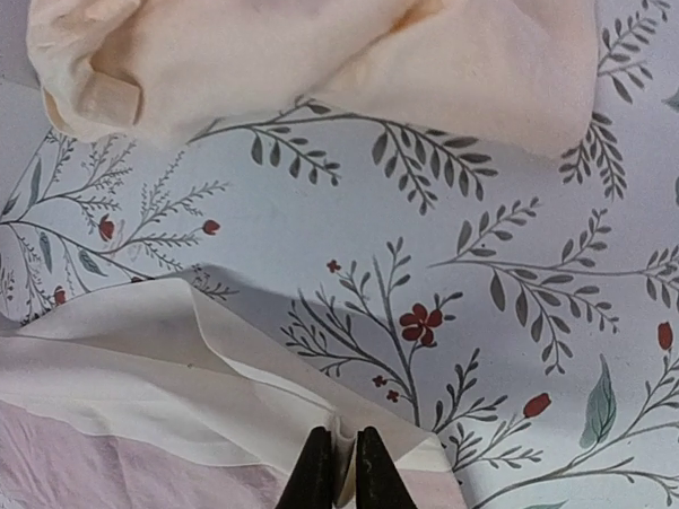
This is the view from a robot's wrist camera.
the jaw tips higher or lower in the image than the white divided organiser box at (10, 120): lower
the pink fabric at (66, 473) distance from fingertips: 8 inches
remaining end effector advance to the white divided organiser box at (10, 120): 4 inches
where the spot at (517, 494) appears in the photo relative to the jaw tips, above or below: below
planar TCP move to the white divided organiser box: left: 6 inches, up: 3 inches
